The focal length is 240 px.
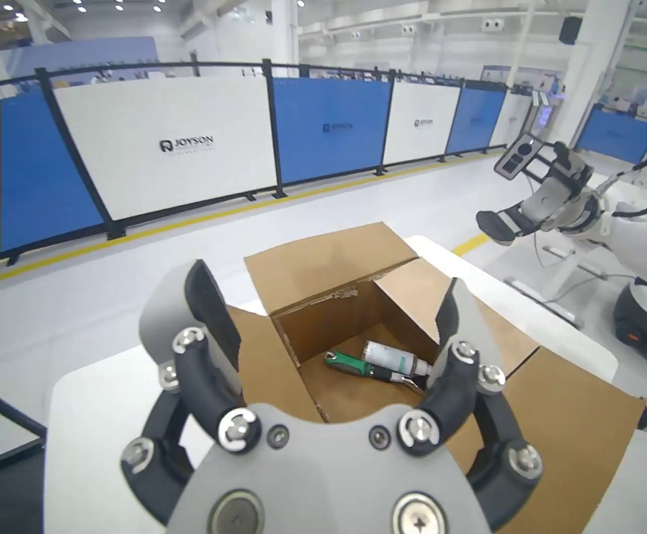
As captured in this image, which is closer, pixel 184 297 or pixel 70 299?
pixel 184 297

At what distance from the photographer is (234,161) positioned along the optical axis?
2.153 m

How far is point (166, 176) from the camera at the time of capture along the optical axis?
75.59 inches

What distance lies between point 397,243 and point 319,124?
7.773ft

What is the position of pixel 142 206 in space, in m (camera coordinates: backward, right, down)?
(-1.935, -1.562, -0.503)

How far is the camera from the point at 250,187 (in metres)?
2.367

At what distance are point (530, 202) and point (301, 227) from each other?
1.897m

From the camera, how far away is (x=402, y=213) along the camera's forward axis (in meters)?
2.446

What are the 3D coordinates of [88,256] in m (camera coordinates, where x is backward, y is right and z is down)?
(-1.710, -1.813, -0.079)

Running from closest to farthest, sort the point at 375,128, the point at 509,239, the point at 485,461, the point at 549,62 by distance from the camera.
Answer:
the point at 485,461
the point at 509,239
the point at 375,128
the point at 549,62

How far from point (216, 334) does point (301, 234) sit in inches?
78.29

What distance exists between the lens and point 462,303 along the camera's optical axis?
0.101 meters

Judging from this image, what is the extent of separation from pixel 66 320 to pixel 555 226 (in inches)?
81.26

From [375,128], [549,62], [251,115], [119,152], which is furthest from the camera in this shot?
[549,62]

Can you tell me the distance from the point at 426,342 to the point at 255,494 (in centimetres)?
34.4

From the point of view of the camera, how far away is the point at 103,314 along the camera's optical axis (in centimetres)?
130.5

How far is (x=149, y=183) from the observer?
1.880 metres

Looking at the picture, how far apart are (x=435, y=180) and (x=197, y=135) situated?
2.770m

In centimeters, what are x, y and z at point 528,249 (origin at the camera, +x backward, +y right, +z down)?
(-200.4, 169.1, -14.6)

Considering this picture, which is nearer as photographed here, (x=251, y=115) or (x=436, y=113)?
(x=251, y=115)

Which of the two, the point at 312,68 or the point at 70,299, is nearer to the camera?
the point at 70,299

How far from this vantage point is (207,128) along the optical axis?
190.2 centimetres

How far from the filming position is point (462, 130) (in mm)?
3574
